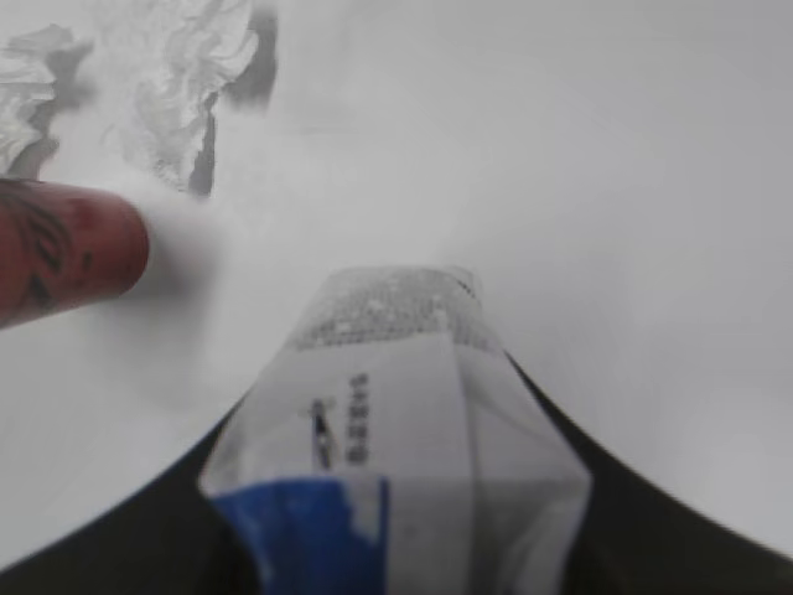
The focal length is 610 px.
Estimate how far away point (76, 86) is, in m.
0.296
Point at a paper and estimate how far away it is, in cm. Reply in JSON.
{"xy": [175, 74], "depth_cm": 28.2}
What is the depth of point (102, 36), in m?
0.295
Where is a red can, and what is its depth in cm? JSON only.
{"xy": [62, 254], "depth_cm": 21.2}
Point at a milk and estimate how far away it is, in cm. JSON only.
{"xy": [397, 460], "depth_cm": 6.0}
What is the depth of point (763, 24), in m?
0.315
